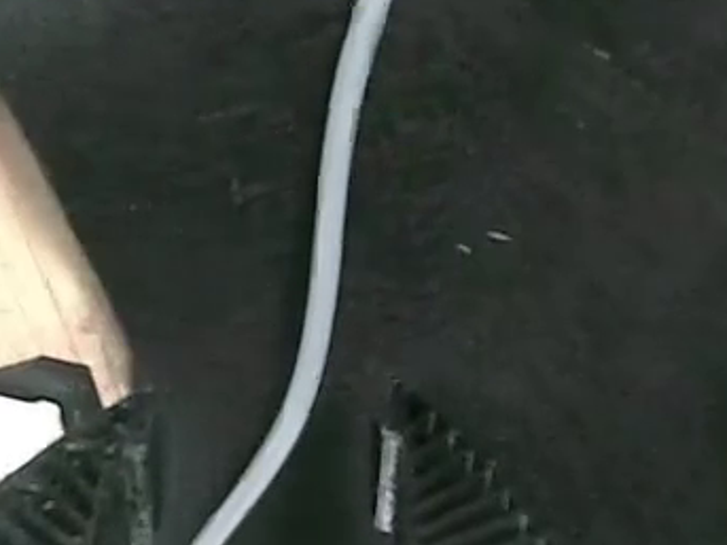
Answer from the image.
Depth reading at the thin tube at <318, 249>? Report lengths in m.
In camera coordinates, the thin tube at <318, 249> has a depth of 0.138 m.

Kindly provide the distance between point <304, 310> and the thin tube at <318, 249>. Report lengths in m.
A string stretched from point <304, 310> to the thin tube at <318, 249> would measure 0.009 m.

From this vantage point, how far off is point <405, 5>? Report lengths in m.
From the look of it, point <405, 5> is 0.132 m from the camera.

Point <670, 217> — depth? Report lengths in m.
In camera coordinates, point <670, 217> has a depth of 0.140 m.

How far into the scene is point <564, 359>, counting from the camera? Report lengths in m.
In camera coordinates, point <564, 359> has a depth of 0.143 m.

